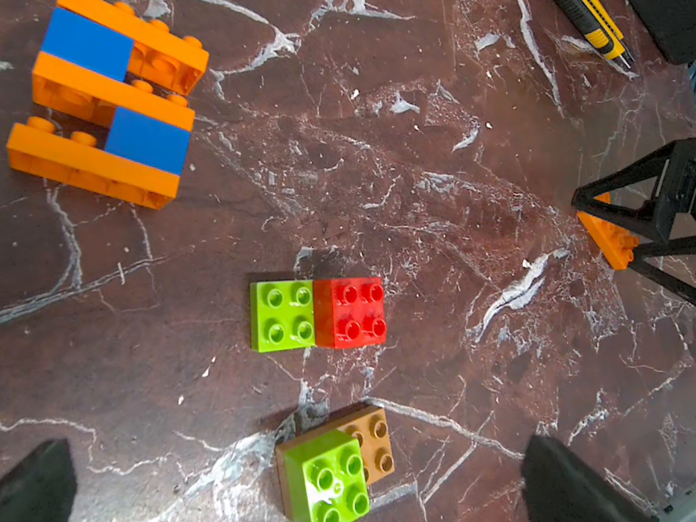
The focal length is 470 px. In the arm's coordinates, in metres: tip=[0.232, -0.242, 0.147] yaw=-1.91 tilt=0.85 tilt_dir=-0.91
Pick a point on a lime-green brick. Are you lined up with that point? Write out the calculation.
Lime-green brick: pixel (280, 316)
Spot straight below the gripper: (139, 375)
Offset right in the image ≈ 0.065 m
Offset up in the image ≈ 0.023 m
Image right, in the arm's axes = (cos(yaw), sin(yaw)) = (cos(-1.91), sin(-1.91)) = (-0.333, -0.943)
Image up, in the arm's axes = (-sin(yaw), cos(yaw)) = (0.943, -0.333)
Move = offset right × image right + offset up × image up = 0.065 × (-0.333, -0.943) + 0.023 × (0.943, -0.333) = (0.000, -0.069) m
Goal = tip + move = (0.232, -0.242) + (0.000, -0.069) = (0.232, -0.311) m
Length of the move = √(0.000² + (-0.069)²) = 0.069 m
Lined up (within 0.02 m)? 0.069 ≥ 0.02, so no
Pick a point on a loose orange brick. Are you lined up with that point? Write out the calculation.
Loose orange brick: pixel (610, 241)
Spot straight below the gripper: (139, 375)
Offset right in the image ≈ 0.373 m
Offset up in the image ≈ 0.075 m
Image right, in the arm's axes = (cos(yaw), sin(yaw)) = (cos(-1.91), sin(-1.91)) = (-0.333, -0.943)
Image up, in the arm's axes = (-sin(yaw), cos(yaw)) = (0.943, -0.333)
Move = offset right × image right + offset up × image up = 0.373 × (-0.333, -0.943) + 0.075 × (0.943, -0.333) = (-0.053, -0.377) m
Goal = tip + move = (0.232, -0.242) + (-0.053, -0.377) = (0.179, -0.619) m
Length of the move = √((-0.053)² + (-0.377)²) = 0.381 m
Lined up (within 0.02 m)? 0.381 ≥ 0.02, so no
